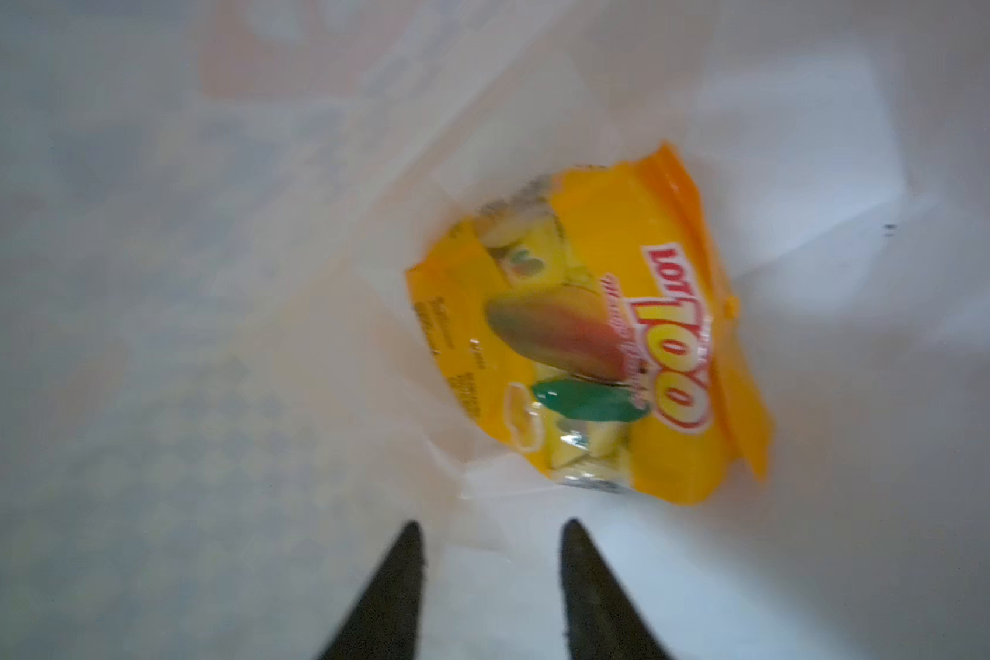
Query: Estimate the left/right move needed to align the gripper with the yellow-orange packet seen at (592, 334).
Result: The left/right gap between the gripper fingers and the yellow-orange packet seen at (592, 334) measures 4.6 cm right.
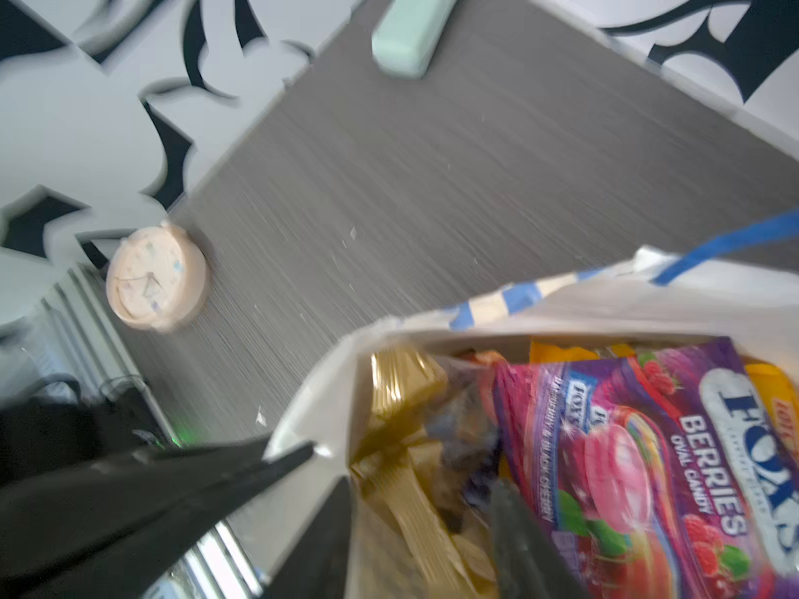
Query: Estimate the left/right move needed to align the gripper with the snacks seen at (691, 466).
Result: The left/right gap between the gripper fingers and the snacks seen at (691, 466) measures 14.3 cm right.
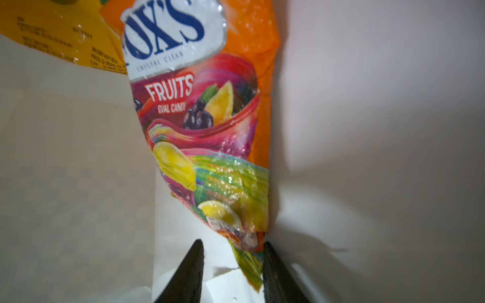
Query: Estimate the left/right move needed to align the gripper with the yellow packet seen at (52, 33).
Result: The left/right gap between the gripper fingers and the yellow packet seen at (52, 33) measures 11.7 cm left.
